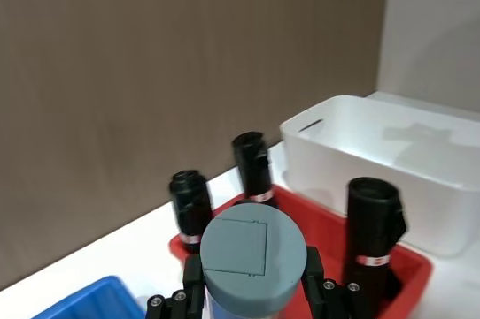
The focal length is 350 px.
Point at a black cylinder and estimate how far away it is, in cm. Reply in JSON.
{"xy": [188, 186], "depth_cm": 35.5}
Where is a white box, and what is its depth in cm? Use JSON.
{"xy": [445, 162], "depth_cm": 56.6}
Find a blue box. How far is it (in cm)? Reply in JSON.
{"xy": [101, 316], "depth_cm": 36.9}
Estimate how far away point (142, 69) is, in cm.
49.2
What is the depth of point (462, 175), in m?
0.55
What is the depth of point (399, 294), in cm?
33.0
